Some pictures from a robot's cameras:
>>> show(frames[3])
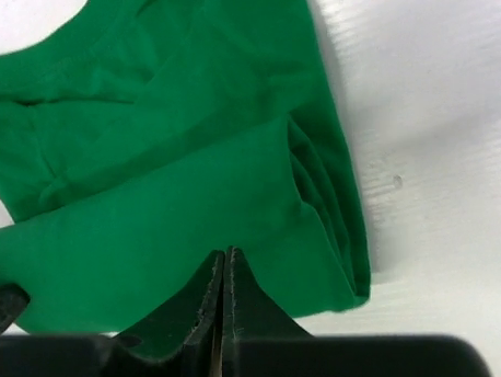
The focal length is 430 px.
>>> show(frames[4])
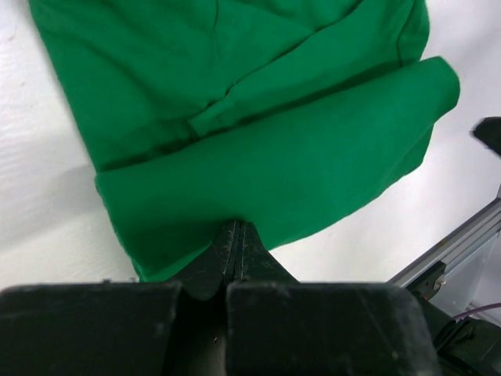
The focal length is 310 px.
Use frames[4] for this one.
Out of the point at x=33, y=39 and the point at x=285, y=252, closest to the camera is the point at x=33, y=39.
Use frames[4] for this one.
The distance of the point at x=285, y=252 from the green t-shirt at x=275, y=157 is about 12.6 cm.
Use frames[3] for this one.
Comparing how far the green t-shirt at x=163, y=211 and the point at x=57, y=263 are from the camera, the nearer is the green t-shirt at x=163, y=211.
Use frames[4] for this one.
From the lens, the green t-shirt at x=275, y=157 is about 15.5 cm away.
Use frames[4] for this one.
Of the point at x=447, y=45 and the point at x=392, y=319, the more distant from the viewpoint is the point at x=447, y=45.
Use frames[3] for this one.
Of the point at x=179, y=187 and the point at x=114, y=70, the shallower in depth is the point at x=179, y=187.
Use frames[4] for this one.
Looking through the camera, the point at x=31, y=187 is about 13.9 cm away.
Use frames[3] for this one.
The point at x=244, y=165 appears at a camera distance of 18.3 cm.
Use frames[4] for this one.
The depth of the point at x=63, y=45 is 12.2 cm.
